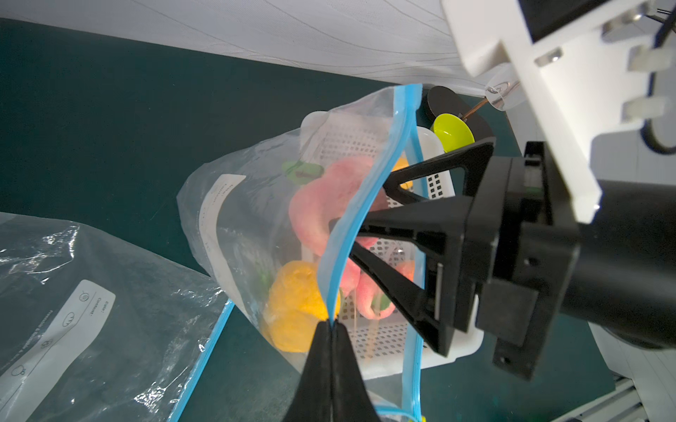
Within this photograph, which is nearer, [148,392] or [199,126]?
[148,392]

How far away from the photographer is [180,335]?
1.041 feet

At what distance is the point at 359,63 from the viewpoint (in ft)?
1.835

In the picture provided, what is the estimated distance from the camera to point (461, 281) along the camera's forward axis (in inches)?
3.74

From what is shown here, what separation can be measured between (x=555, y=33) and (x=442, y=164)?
0.088 metres

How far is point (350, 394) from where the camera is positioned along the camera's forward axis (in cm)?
6.2

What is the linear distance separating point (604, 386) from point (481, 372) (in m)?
0.328

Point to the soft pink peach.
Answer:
(318, 204)

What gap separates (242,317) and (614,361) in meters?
0.813

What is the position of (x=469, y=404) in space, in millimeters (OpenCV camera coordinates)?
(234, 325, 409)

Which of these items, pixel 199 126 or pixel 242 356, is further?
pixel 199 126

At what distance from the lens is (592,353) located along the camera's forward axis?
1.721 ft

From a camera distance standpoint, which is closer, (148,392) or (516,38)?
(516,38)

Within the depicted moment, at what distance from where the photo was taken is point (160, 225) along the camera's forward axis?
13.86 inches

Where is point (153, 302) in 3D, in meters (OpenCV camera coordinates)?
(-0.243, 0.125, 0.319)

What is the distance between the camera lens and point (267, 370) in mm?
337

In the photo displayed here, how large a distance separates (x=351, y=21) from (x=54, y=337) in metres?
0.640

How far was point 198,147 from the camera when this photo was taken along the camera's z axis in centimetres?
40.4
